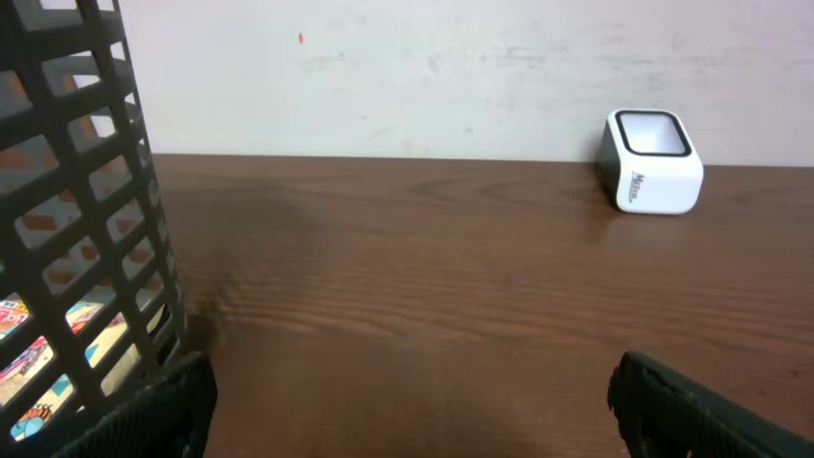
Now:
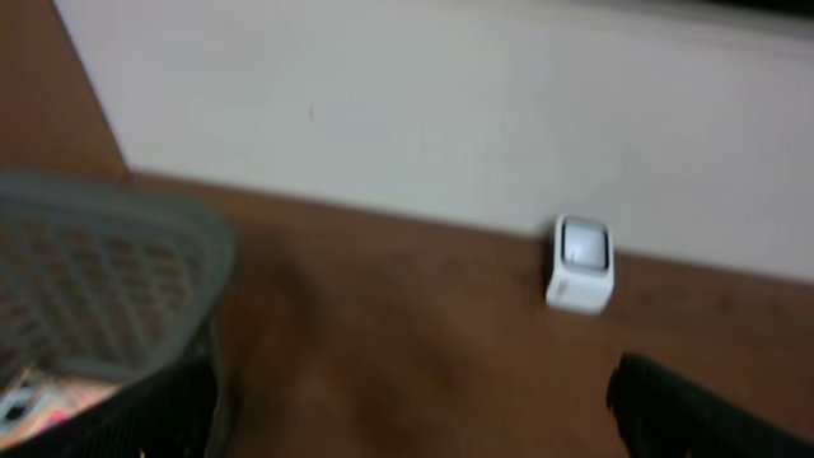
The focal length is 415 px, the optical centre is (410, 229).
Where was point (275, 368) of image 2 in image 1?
[265, 294]
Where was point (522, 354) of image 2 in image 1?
[604, 259]
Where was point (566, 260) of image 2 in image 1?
[634, 151]
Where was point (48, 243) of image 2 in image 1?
out of view
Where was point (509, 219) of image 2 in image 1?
[548, 141]
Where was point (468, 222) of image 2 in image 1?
[499, 153]
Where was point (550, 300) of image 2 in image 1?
[623, 204]
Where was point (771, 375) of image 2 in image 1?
out of view
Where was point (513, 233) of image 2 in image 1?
[555, 161]
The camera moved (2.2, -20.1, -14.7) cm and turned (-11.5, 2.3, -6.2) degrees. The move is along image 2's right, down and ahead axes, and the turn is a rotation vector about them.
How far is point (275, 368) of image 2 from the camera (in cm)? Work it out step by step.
In image 1: (265, 294)
Lens distortion: small
Without the rotation = (265, 294) rotated by (11.5, -2.3, 6.2) degrees = (245, 194)
Shift in y = 194 − 368 = -174 px
Pixels from centre = 194 − 229 = -35 px
Depth = (focal length × move down − pixels from centre × move ahead) / shift = (415 × (-20.1) − (-35) × (-14.7)) / (-174) = (-8341.5 − 514.5) / (-174) = -8856 / (-174) = 50.9 cm
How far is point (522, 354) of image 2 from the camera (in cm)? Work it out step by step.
In image 1: (604, 259)
Lens distortion: small
Without the rotation = (604, 259) rotated by (11.5, -2.3, 6.2) degrees = (584, 195)
Shift in y = 195 − 354 = -159 px
Pixels from centre = 195 − 229 = -34 px
Depth = (focal length × move down − pixels from centre × move ahead) / shift = (415 × (-20.1) − (-34) × (-14.7)) / (-159) = (-8341.5 − 499.8) / (-159) = -8841.3 / (-159) = 55.6 cm
